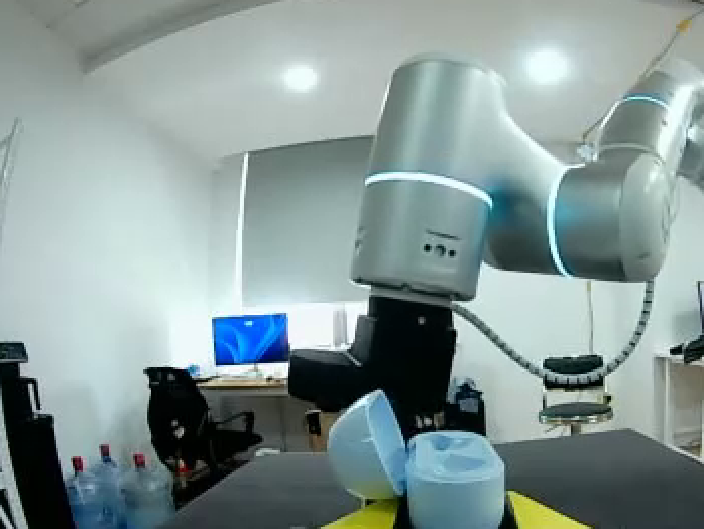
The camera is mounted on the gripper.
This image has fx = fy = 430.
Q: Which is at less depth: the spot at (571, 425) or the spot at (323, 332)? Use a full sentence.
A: Measured from the camera, the closer of the spot at (571, 425) and the spot at (323, 332) is the spot at (571, 425).
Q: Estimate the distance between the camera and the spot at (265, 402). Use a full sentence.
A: The camera is separated from the spot at (265, 402) by 2.64 meters.
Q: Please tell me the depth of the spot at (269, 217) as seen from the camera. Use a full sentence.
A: In this image, the depth of the spot at (269, 217) is roughly 3.06 meters.
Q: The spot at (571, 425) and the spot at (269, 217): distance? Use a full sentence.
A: The straight-line distance between the spot at (571, 425) and the spot at (269, 217) is 2.39 meters.
